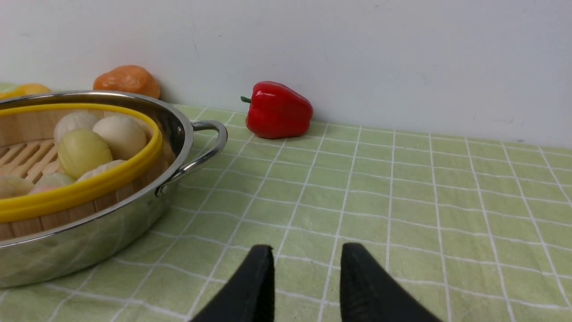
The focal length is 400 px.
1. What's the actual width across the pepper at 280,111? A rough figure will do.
around 87 millimetres
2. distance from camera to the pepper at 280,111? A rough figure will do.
around 530 millimetres
